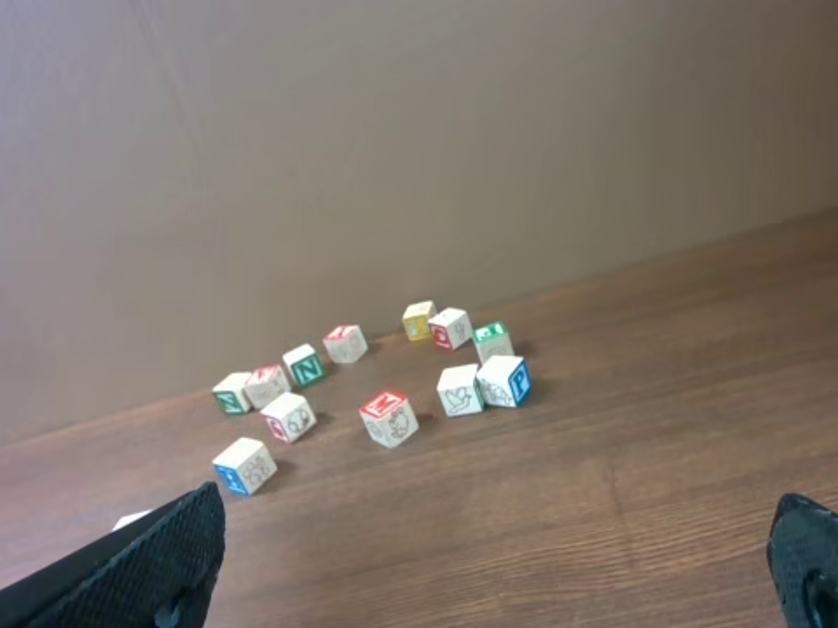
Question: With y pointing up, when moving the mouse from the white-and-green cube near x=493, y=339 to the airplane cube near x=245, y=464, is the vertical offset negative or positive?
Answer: Negative

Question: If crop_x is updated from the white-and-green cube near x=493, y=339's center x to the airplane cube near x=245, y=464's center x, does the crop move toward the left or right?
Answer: Left

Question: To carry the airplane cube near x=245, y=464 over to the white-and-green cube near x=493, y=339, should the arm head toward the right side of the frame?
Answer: Yes

